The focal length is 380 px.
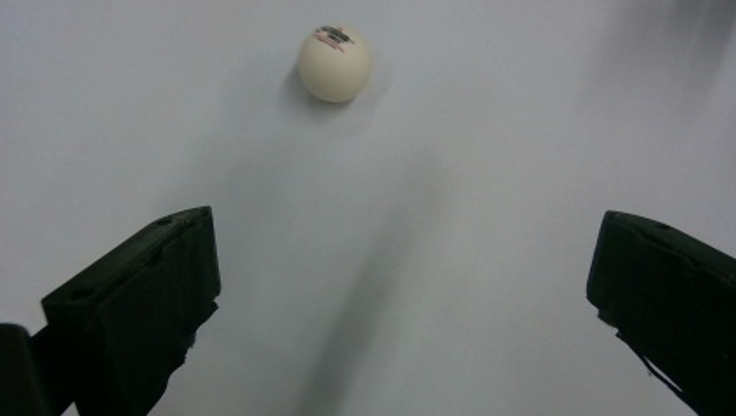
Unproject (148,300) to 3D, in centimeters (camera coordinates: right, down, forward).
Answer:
(-3.8, 1.6, 6.6)

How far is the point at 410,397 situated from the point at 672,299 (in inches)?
5.85

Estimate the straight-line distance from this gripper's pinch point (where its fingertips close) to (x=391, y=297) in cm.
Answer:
9.6

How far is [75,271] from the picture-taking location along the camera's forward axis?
0.196 meters

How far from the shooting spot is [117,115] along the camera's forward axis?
0.706 ft

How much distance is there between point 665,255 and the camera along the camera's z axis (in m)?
0.070

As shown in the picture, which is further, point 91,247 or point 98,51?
point 98,51

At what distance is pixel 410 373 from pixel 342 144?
0.129 metres

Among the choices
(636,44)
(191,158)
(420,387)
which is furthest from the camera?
(636,44)

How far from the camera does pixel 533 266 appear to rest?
20.5cm

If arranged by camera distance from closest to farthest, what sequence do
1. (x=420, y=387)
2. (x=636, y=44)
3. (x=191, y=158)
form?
1. (x=420, y=387)
2. (x=191, y=158)
3. (x=636, y=44)

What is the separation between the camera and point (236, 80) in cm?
22.2

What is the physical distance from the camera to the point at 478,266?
0.204 meters

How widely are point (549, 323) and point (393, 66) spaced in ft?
0.559

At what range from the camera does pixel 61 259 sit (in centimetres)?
19.7

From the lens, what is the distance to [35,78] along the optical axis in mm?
218

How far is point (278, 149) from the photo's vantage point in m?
0.214

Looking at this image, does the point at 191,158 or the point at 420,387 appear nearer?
the point at 420,387

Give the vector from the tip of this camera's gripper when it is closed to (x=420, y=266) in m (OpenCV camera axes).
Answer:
(0.019, 0.025, 0.091)

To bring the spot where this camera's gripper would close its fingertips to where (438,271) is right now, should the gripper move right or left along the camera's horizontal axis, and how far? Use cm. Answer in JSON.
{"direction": "right", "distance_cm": 2.8}

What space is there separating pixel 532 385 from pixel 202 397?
168 mm

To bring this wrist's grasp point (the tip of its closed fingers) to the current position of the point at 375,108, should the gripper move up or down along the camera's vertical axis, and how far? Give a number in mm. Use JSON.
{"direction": "up", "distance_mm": 65}

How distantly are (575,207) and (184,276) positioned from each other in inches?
8.20

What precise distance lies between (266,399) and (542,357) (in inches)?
5.65

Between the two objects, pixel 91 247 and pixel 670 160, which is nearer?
pixel 91 247

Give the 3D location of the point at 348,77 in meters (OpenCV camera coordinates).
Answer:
(-0.009, -0.067, 0.192)

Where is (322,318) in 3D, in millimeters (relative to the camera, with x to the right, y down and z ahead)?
(-23, 58, 196)
